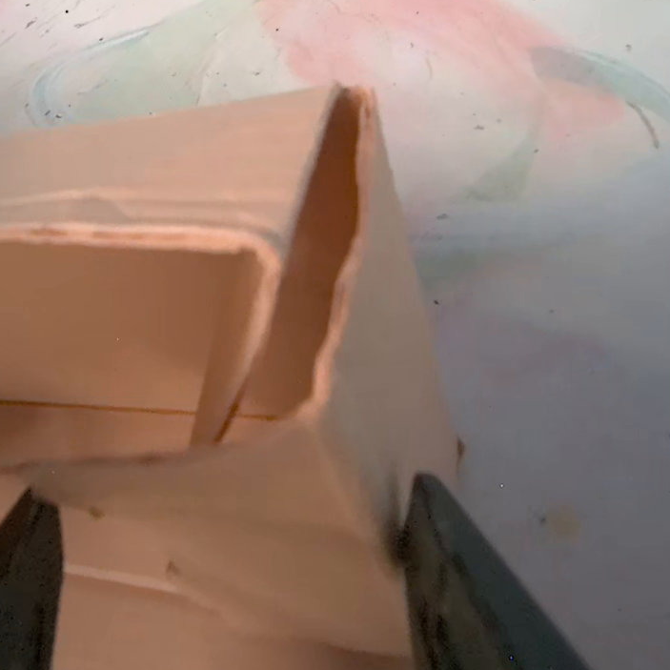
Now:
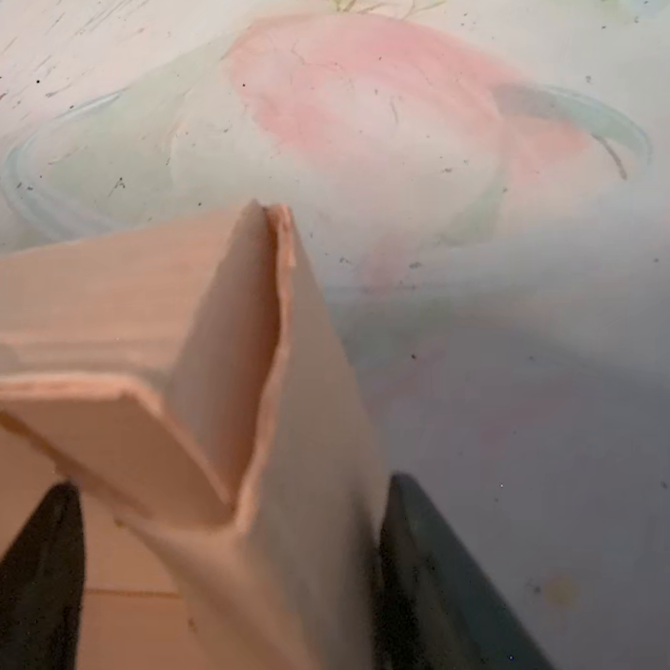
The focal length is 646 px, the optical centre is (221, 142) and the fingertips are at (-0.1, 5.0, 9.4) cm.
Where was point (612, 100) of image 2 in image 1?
[650, 70]
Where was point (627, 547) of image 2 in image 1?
[631, 489]
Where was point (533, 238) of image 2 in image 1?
[561, 199]
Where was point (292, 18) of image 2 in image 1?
out of view
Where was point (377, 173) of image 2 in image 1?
[409, 126]
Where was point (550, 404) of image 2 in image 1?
[567, 355]
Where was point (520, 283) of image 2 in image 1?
[546, 241]
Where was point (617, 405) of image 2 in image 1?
[632, 360]
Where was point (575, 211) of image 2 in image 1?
[605, 175]
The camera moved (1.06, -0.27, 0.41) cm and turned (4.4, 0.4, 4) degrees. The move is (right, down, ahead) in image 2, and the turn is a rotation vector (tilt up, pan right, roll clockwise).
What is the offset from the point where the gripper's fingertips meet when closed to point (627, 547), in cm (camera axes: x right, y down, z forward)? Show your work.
Same point in image 1: (631, 489)
Lens distortion: small
Corrected for the turn = (631, 489) rotated by (-4.4, -0.4, -4) degrees = (668, 523)
Disparity in x = 668 - 627 = 41 px
Pixels from centre = 668 - 221 = 447 px
Depth = (focal length · move right - pixels from centre · move ahead) / disparity = (646 · 1.06 - 447 · 0.41) / 41 = (684.76 - 183.27) / 41 = 501.49 / 41 = 12.2 cm
Right of the camera ≈ 7.7 cm
Down from the camera ≈ 7.2 cm
From the fingertips = (right, down, depth) - fingertips = (7.7, 7.2, 12.2) - (-0.1, 5.0, 9.4) = (7.8, 2.2, 2.8) cm
Between the fingers? no
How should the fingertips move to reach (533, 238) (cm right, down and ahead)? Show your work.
Same point in image 1: (561, 199)
Lens distortion: small
Corrected for the turn = (561, 199) rotated by (-4.4, -0.4, -4) degrees = (563, 225)
Disparity in x = 563 - 533 = 30 px
Pixels from centre = 563 - 221 = 342 px
Depth = (focal length · move right - pixels from centre · move ahead) / disparity = (646 · 1.06 - 342 · 0.41) / 30 = (684.76 - 140.22) / 30 = 544.54 / 30 = 18.2 cm
Right of the camera ≈ 8.8 cm
Down from the camera ≈ 2.5 cm
From the fingertips = (right, down, depth) - fingertips = (8.8, 2.5, 18.2) - (-0.1, 5.0, 9.4) = (8.9, -2.5, 8.8) cm
Between the fingers? no
